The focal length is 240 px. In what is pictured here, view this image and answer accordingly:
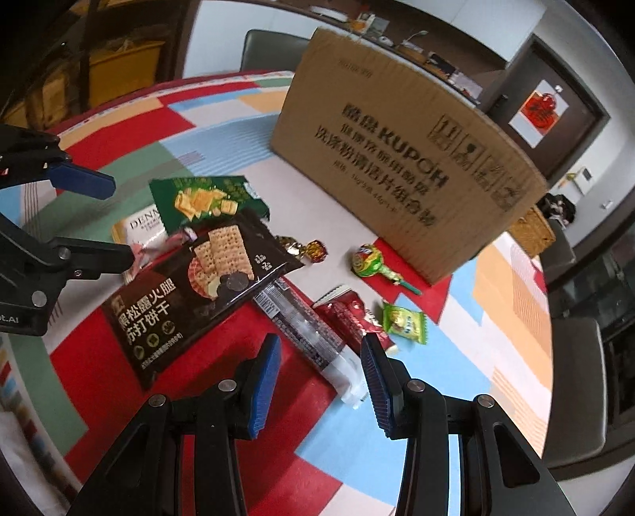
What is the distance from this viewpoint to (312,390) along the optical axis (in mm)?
139

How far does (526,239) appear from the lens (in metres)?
0.43

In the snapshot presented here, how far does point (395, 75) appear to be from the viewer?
0.423 feet

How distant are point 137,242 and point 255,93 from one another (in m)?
0.37

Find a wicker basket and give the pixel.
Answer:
(532, 230)

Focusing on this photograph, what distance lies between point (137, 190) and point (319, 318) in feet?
0.62

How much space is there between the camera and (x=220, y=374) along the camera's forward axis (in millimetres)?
125

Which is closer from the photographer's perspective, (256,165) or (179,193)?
(179,193)

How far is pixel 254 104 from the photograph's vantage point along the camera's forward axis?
0.31 m

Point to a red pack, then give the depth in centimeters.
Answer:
(353,318), 15.7 centimeters

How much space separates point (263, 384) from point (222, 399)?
18 mm

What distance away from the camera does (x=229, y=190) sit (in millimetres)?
170

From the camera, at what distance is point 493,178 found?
13.3 cm

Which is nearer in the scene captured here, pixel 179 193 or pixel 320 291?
pixel 179 193

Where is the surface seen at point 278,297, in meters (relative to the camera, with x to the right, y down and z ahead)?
(-0.026, 0.014, 0.147)

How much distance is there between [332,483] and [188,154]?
30.5 centimetres

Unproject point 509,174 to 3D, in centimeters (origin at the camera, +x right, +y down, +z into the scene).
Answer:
(13.2, -6.9, 12.2)

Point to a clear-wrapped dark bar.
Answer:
[309,334]

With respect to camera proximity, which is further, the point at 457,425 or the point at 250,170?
the point at 250,170

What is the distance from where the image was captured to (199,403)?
0.07 m

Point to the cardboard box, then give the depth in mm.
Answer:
[413,167], 169 mm
